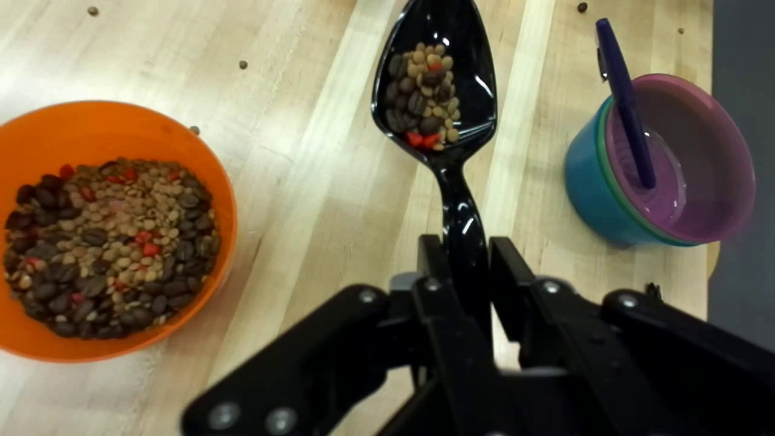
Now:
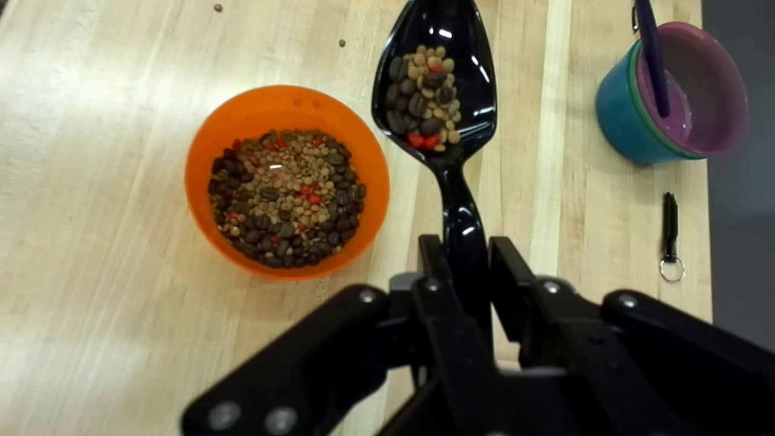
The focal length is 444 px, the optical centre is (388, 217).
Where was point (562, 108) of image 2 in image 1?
[520, 166]
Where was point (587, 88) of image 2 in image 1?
[556, 145]
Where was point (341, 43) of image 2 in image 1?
[242, 65]
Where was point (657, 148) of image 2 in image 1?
[632, 227]
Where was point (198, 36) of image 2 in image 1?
[58, 40]
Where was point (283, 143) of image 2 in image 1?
[131, 175]
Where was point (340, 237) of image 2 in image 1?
[168, 304]
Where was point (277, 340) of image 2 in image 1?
on the gripper
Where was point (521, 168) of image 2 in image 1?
hidden
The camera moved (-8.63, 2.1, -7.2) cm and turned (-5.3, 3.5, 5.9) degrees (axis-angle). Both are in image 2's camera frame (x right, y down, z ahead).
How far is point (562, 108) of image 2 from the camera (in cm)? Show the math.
In image 1: (520, 166)
Lens distortion: small
With the camera's turn undone = (520, 166) rotated by (5.3, -3.5, -5.9) degrees = (485, 113)
Disparity in x = 485 - 562 = -77 px
Pixels from centre = 485 - 388 = 97 px
Depth = (focal length * move right - pixels from centre * move ahead) / disparity = (444 * (-8.63) - 97 * (-7.2)) / (-77) = (-3831.72 - (-698.4)) / (-77) = -3133.32 / (-77) = 40.7 cm
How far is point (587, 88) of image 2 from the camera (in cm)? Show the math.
In image 1: (556, 145)
Lens distortion: small
With the camera's turn undone = (556, 145) rotated by (5.3, -3.5, -5.9) degrees = (519, 88)
Disparity in x = 519 - 587 = -68 px
Pixels from centre = 519 - 388 = 131 px
Depth = (focal length * move right - pixels from centre * move ahead) / disparity = (444 * (-8.63) - 131 * (-7.2)) / (-68) = (-3831.72 - (-943.2)) / (-68) = -2888.52 / (-68) = 42.5 cm
